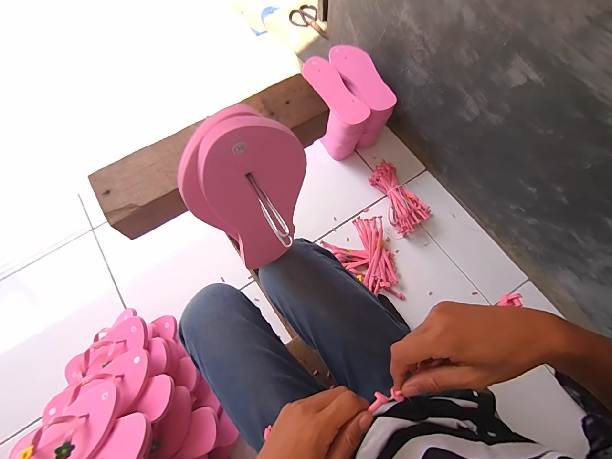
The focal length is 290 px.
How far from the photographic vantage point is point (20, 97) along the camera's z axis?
178.1cm

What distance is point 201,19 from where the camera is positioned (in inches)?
53.39

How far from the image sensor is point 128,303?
76.5 centimetres

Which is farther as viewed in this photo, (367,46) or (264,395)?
(367,46)

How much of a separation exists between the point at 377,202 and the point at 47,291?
1104 millimetres

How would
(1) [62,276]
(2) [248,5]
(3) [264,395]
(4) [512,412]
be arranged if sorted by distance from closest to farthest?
(3) [264,395], (4) [512,412], (1) [62,276], (2) [248,5]

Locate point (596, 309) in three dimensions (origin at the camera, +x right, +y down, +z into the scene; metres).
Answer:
(0.624, 0.172, 0.631)

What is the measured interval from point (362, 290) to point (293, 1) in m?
1.305

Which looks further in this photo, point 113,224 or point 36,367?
point 36,367

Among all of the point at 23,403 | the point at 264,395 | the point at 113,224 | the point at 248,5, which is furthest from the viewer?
the point at 248,5

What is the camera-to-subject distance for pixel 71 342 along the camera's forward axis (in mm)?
978

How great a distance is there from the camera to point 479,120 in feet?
2.129

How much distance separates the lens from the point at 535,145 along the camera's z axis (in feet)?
1.866

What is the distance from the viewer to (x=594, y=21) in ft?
1.352

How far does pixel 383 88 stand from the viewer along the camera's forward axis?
74.6 cm

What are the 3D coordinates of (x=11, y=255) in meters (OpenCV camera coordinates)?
(-0.923, 0.083, 0.919)

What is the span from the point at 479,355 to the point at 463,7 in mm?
634

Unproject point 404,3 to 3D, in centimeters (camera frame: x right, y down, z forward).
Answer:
(22.2, -50.9, 66.1)

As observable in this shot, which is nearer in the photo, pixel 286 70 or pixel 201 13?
pixel 286 70

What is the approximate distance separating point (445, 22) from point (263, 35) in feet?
2.351

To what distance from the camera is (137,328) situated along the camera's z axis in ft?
1.913

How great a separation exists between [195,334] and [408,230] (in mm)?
567

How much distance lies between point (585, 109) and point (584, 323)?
0.489 m
